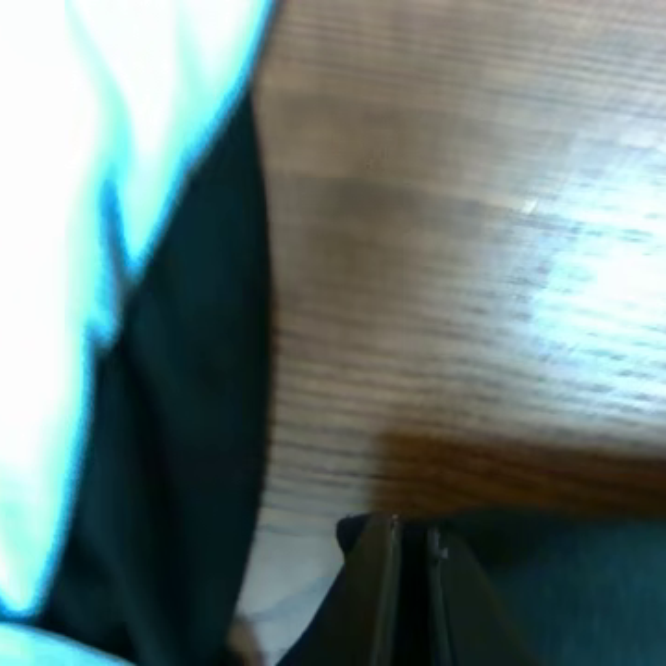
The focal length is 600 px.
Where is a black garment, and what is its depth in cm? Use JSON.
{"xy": [158, 539], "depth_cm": 13.9}
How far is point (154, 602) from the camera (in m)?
0.138
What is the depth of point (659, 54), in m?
0.134
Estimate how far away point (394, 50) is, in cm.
13.7
